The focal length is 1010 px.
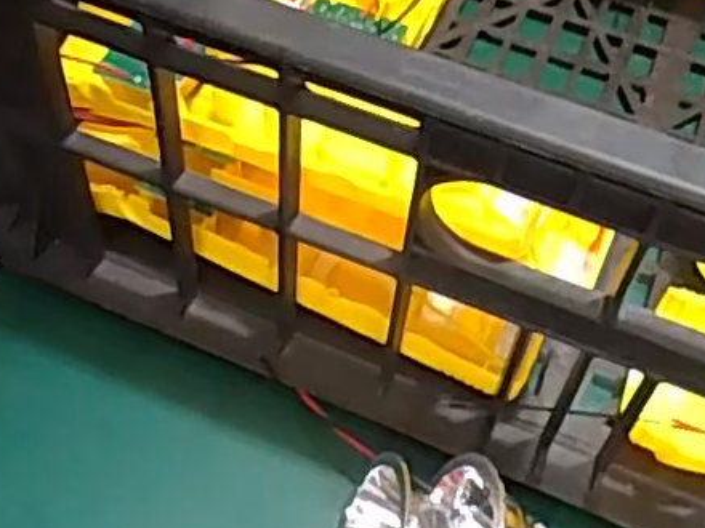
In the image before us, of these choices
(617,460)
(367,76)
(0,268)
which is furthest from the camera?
(0,268)

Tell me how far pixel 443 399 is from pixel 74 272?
0.12 meters

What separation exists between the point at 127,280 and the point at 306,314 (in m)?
0.06

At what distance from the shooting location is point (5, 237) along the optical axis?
1.032 feet

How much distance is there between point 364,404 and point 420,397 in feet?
0.05

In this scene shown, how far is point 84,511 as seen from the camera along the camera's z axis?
279 mm

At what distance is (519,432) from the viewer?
29.2cm

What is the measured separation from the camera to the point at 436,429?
293 mm

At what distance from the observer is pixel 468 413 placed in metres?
0.29

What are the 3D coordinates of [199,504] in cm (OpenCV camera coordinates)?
(-4.2, 6.5, 28.2)

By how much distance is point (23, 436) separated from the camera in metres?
0.29

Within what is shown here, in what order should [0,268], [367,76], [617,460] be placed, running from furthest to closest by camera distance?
[0,268] → [617,460] → [367,76]

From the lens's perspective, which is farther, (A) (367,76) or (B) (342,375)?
(B) (342,375)

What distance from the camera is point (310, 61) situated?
0.19 metres

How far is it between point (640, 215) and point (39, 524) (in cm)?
17.8

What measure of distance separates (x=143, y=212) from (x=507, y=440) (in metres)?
0.12

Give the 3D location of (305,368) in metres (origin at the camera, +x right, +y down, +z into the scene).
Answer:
(-0.014, 0.030, 0.299)

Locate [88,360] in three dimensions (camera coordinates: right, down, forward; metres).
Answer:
(-0.078, 0.029, 0.306)

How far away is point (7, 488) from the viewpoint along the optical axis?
0.914 feet

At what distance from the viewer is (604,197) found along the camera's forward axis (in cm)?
19.8

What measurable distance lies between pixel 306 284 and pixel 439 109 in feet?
0.36

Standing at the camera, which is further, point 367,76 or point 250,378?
point 250,378

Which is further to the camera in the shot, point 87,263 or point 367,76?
point 87,263
